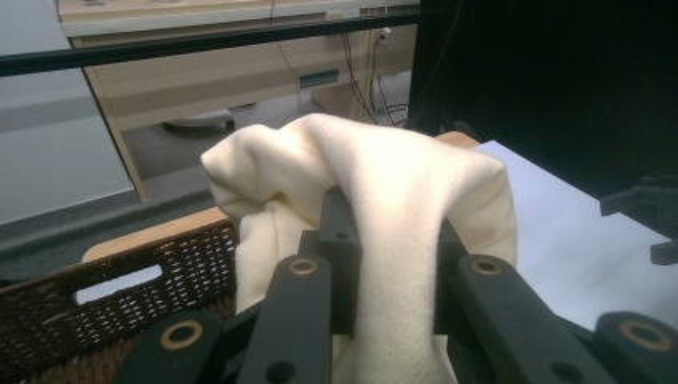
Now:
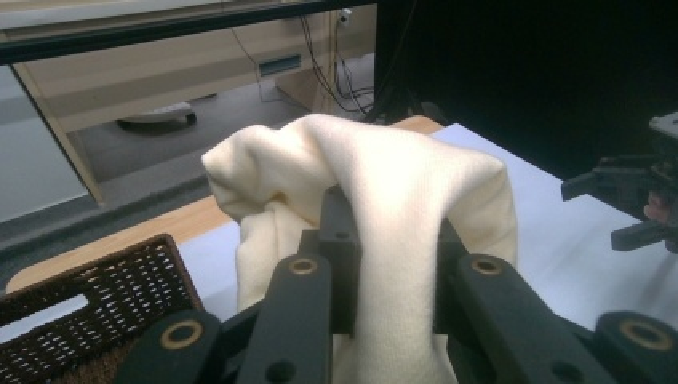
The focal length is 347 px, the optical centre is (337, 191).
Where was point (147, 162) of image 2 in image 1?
[188, 163]
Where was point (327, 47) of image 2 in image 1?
[364, 63]
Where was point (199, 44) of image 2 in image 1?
[246, 55]
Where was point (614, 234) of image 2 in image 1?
[654, 248]
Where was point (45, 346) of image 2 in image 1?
[123, 308]
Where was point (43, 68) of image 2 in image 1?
[109, 71]
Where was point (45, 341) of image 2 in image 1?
[124, 304]
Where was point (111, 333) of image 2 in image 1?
[174, 305]
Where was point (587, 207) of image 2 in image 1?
[624, 226]
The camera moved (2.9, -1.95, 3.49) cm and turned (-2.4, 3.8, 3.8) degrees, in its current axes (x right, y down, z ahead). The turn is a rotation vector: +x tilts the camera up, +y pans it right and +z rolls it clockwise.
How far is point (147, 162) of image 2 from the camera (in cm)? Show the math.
In image 1: (188, 163)
Lens distortion: small
Corrected for the turn = (188, 163) rotated by (2.4, -3.8, -3.8) degrees = (157, 158)
Shift in x = 157 - 147 = 10 px
Pixels from centre = 157 - 337 = -180 px
Depth = (focal length × move right - pixels from centre × move ahead) / shift = (347 × 2.9 - (-180) × 3.49) / 10 = (1006.3 - (-628.2)) / 10 = 1634.5 / 10 = 163.4 cm
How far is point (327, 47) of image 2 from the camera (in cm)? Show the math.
In image 1: (364, 63)
Lens distortion: small
Corrected for the turn = (364, 63) rotated by (2.4, -3.8, -3.8) degrees = (332, 46)
Shift in x = 332 - 327 = 5 px, too small to triangulate
Depth ≈ 166.3 cm
